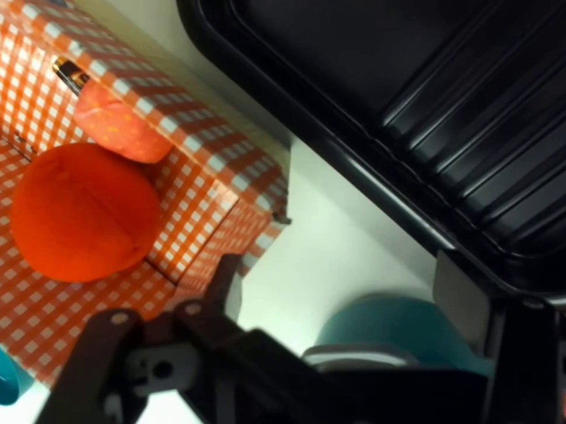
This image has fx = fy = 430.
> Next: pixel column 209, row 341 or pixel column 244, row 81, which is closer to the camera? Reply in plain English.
Closer: pixel column 209, row 341
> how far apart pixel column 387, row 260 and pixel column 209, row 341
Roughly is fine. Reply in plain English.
About 17 cm, straight-line.
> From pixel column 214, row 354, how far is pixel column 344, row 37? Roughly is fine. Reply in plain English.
I get 17 cm.
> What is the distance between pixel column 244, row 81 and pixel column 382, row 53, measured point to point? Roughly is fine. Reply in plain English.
Best guess: 7 cm.
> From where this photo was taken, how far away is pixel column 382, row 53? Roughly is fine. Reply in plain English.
21 cm.
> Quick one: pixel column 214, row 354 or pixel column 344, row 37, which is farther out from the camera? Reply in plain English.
Looks like pixel column 344, row 37.
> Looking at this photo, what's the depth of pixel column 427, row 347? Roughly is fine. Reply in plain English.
21 cm.
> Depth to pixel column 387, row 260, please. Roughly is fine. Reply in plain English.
25 cm from the camera.
